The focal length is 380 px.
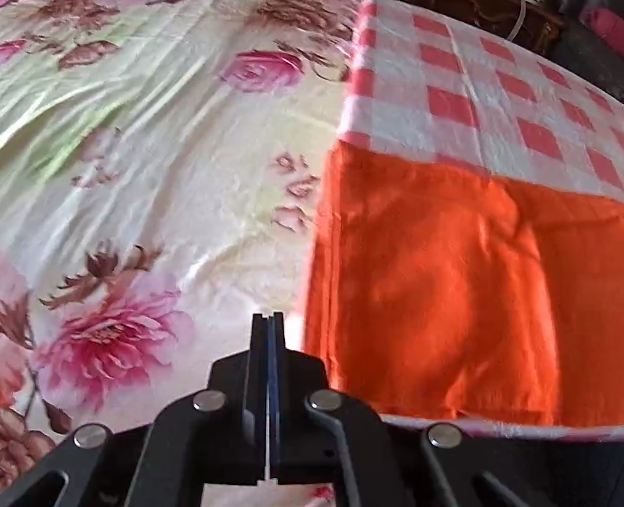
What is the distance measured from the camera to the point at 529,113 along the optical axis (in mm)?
378

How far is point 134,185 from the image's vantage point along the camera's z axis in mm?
384

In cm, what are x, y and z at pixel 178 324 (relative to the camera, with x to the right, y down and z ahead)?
(-11.5, 6.3, 31.5)

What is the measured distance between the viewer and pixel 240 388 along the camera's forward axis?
8.8 centimetres

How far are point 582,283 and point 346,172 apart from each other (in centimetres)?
21.1

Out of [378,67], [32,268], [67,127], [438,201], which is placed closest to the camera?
[438,201]

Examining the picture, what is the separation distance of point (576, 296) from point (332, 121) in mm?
372

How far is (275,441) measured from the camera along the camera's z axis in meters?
0.073

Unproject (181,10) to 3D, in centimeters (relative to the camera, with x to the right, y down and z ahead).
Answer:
(-25.5, -49.4, 62.9)

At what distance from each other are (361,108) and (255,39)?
0.384 m

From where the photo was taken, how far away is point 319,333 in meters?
0.205

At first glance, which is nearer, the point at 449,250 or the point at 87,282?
the point at 449,250

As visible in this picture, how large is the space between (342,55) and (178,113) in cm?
31.5

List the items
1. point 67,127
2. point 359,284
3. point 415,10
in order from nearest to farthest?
point 359,284
point 67,127
point 415,10

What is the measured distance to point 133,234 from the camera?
1.161 ft

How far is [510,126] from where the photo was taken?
1.152ft

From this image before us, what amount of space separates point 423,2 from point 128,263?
3.500ft

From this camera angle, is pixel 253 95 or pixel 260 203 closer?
pixel 260 203

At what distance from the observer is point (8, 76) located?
0.462 metres

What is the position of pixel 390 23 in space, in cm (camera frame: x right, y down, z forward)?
(11.4, -30.5, 44.0)

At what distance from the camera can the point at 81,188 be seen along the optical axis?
1.214 feet

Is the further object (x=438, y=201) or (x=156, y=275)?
(x=156, y=275)

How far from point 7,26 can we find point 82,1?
0.674 feet
